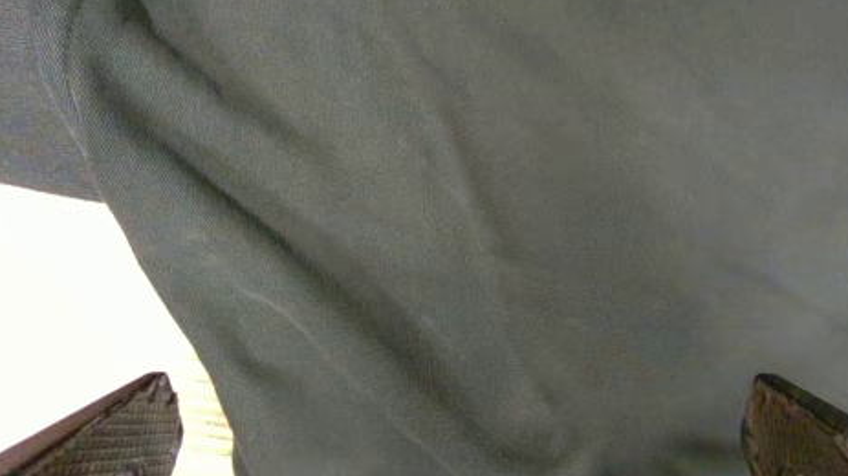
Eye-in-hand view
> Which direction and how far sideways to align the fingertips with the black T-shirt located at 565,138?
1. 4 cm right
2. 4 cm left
1. 4 cm right
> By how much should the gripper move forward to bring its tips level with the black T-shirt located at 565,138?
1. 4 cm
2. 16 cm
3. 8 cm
2. 16 cm
